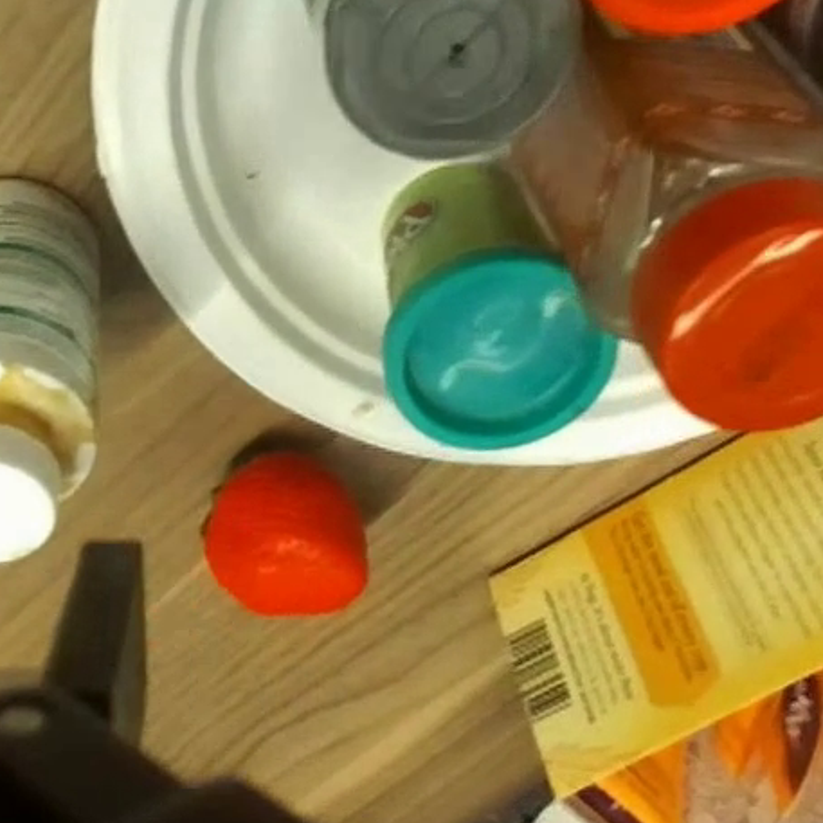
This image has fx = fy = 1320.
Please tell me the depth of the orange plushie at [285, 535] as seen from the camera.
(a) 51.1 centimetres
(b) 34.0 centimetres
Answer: (b)
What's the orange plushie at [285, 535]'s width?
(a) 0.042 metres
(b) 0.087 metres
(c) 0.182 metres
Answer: (a)
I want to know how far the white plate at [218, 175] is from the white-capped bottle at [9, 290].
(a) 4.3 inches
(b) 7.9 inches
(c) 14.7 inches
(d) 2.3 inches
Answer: (d)
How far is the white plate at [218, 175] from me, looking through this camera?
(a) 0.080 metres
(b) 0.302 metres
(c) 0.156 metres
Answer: (b)
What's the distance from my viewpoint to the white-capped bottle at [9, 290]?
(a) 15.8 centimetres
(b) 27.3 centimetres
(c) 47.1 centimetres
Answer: (b)
